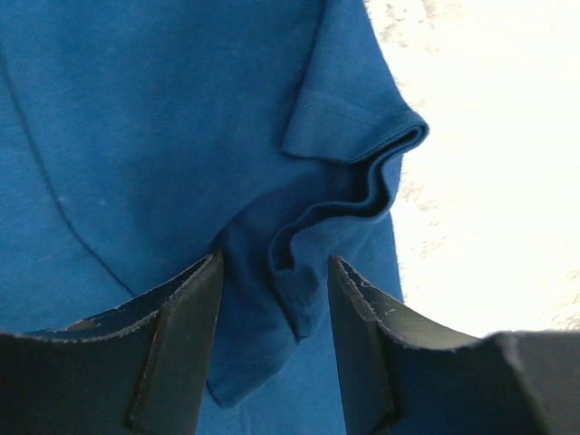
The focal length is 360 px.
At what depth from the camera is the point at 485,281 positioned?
0.234 meters

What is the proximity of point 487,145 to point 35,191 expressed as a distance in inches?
8.41

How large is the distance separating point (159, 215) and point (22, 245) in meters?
0.047

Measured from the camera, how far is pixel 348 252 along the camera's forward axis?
6.87 inches

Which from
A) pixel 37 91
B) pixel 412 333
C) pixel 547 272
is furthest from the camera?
pixel 547 272

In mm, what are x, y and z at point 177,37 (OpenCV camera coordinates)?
(-39, -63, 122)

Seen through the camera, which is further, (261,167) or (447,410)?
(261,167)

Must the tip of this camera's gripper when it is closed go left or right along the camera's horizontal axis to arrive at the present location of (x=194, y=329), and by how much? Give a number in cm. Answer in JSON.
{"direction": "left", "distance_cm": 2.2}

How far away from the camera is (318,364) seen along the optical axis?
7.59 inches

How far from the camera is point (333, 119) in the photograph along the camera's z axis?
0.151 metres

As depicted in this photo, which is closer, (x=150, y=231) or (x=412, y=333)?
(x=412, y=333)

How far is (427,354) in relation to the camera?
4.4 centimetres

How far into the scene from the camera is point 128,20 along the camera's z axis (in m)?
0.114

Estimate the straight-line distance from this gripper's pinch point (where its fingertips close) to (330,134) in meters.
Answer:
0.059

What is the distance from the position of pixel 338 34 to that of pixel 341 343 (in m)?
0.118

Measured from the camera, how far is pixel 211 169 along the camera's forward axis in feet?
0.463

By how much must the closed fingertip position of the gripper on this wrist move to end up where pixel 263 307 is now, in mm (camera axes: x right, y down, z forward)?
(-6, 23, 13)

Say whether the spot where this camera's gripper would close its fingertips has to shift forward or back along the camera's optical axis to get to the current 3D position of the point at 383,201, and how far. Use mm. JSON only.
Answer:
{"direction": "forward", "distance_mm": 19}

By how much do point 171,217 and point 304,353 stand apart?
4.00 inches

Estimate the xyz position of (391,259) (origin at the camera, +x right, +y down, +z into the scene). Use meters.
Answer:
(0.055, 0.021, 0.191)

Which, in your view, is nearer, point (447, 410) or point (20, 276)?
point (447, 410)

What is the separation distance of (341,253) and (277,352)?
5.8 centimetres

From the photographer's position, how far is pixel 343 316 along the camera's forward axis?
107mm

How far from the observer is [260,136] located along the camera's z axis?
14.5 cm

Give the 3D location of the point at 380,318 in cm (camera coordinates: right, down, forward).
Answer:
(2.1, 2.3, 8.2)

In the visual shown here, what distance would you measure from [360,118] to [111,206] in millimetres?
108

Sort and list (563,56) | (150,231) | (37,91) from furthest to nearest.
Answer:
(563,56), (150,231), (37,91)
